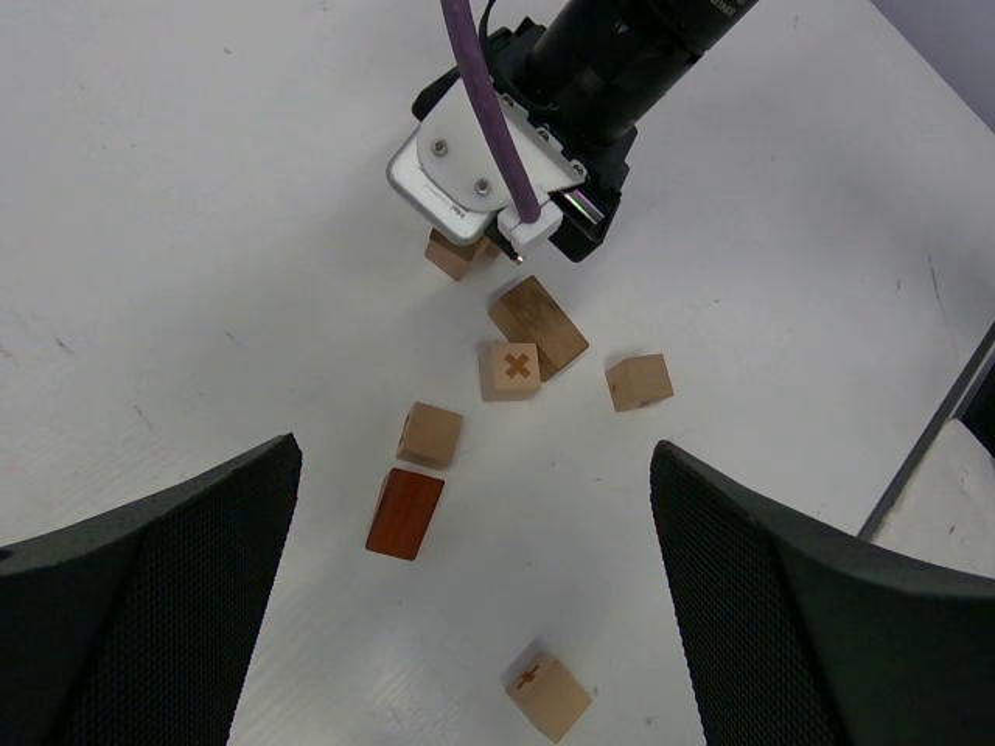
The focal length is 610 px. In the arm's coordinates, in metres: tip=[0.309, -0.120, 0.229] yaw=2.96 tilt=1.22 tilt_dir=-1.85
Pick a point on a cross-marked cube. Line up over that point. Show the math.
Cross-marked cube: at (509, 366)
Spot straight below the gripper: (389, 521)
Error right in the image ~ 0.065 m
Error up in the image ~ 0.093 m
Image right, in the arm's axes = (cos(yaw), sin(yaw)) = (cos(2.96), sin(2.96)) = (-0.984, 0.181)
Image up, in the arm's axes = (-sin(yaw), cos(yaw)) = (-0.181, -0.984)
Move = error right * image right + error up * image up = 0.065 * (-0.984, 0.181) + 0.093 * (-0.181, -0.984) = (-0.081, -0.080) m
Goal = tip + move = (0.309, -0.120) + (-0.081, -0.080) = (0.228, -0.200) m
Distance to move = sqrt((-0.081)**2 + (-0.080)**2) = 0.114 m
Lined up before the move (within 0.02 m)? 0.114 >= 0.02, so no
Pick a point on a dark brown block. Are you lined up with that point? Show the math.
Dark brown block: at (409, 496)
Spot straight below the gripper: (389, 521)
Error right in the image ~ 0.010 m
Error up in the image ~ 0.013 m
Image right, in the arm's axes = (cos(yaw), sin(yaw)) = (cos(2.96), sin(2.96)) = (-0.984, 0.181)
Image up, in the arm's axes = (-sin(yaw), cos(yaw)) = (-0.181, -0.984)
Move = error right * image right + error up * image up = 0.010 * (-0.984, 0.181) + 0.013 * (-0.181, -0.984) = (-0.012, -0.011) m
Goal = tip + move = (0.309, -0.120) + (-0.012, -0.011) = (0.297, -0.131) m
Distance to move = sqrt((-0.012)**2 + (-0.011)**2) = 0.016 m
Lined up (within 0.02 m)? 0.016 < 0.02, so yes
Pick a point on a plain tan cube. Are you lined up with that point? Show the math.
Plain tan cube: at (548, 695)
Spot straight below the gripper: (389, 521)
Error right in the image ~ 0.090 m
Error up in the image ~ -0.089 m
Image right, in the arm's axes = (cos(yaw), sin(yaw)) = (cos(2.96), sin(2.96)) = (-0.984, 0.181)
Image up, in the arm's axes = (-sin(yaw), cos(yaw)) = (-0.181, -0.984)
Move = error right * image right + error up * image up = 0.090 * (-0.984, 0.181) + (-0.089) * (-0.181, -0.984) = (-0.072, 0.104) m
Goal = tip + move = (0.309, -0.120) + (-0.072, 0.104) = (0.237, -0.016) m
Distance to move = sqrt((-0.072)**2 + 0.104**2) = 0.126 m
Lined up (within 0.02 m)? 0.126 >= 0.02, so no
